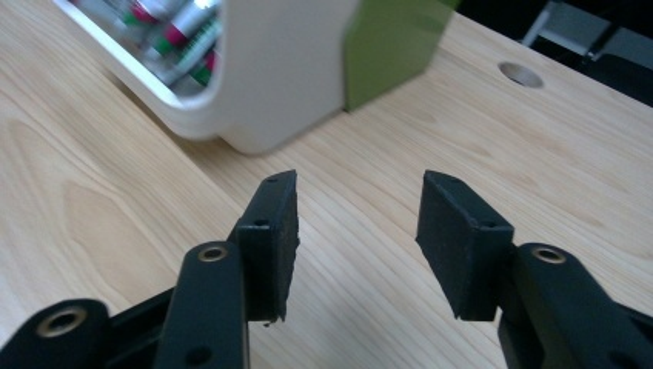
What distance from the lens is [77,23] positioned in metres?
0.163

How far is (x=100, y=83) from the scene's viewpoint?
219 millimetres

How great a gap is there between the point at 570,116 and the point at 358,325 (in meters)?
0.303

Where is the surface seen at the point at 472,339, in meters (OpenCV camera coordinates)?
(0.068, 0.073, 0.156)

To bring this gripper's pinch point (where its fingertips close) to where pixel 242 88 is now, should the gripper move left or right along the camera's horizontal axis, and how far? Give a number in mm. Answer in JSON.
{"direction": "left", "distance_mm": 46}

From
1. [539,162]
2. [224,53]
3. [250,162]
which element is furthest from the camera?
[539,162]

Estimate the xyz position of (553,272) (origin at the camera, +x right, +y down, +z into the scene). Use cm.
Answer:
(4.3, 1.7, 6.3)

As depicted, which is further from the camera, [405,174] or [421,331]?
[405,174]

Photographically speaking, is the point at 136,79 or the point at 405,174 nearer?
the point at 136,79

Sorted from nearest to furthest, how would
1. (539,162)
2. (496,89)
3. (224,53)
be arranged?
(224,53)
(539,162)
(496,89)

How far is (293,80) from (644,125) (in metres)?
0.369

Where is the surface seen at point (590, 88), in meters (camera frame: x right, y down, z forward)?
(0.292, -0.106, 0.366)

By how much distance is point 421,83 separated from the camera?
300 mm

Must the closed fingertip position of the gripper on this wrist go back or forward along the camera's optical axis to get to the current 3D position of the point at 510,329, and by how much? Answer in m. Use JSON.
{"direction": "back", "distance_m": 0.043}

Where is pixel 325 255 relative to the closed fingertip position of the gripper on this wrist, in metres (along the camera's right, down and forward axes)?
(-0.009, 0.030, 0.057)

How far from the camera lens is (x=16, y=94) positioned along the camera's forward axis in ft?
0.652

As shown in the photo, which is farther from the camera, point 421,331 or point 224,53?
point 421,331

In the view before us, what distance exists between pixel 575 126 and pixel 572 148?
40mm

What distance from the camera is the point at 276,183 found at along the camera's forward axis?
0.309ft

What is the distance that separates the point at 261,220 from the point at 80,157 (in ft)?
0.521

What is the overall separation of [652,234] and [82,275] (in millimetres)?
338

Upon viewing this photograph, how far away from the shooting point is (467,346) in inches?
6.03

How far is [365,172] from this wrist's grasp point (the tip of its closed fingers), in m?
0.103

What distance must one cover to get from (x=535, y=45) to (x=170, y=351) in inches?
85.70

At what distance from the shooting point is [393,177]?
0.215 meters

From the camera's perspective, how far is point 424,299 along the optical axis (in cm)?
16.5

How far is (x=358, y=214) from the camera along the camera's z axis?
0.626 ft
